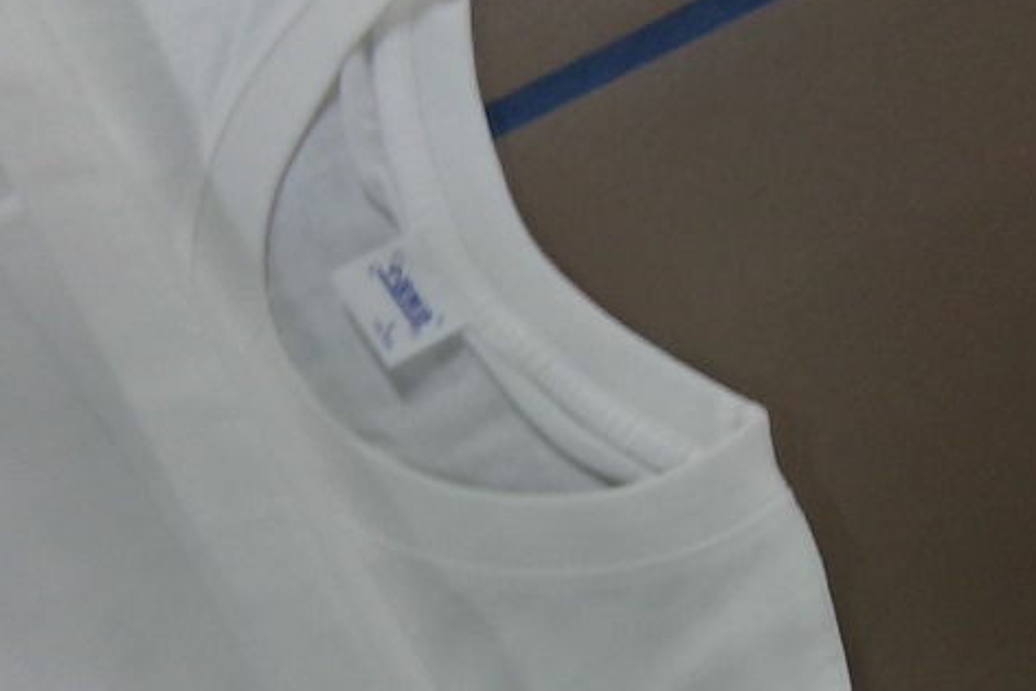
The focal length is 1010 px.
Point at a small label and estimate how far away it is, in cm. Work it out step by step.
Pixel: (404, 319)
Edges: (369, 256), (427, 349)
Size in the image = sqrt((427 - 369)^2 + (349 - 256)^2) = 110 px
Physical size ≈ 2.9 cm
Depth = focal length * physical size / size in the image = 1010 * 2.9 / 110 = 26.6 cm
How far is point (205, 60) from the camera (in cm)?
27.6
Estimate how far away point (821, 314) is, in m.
0.266
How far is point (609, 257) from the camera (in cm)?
26.9
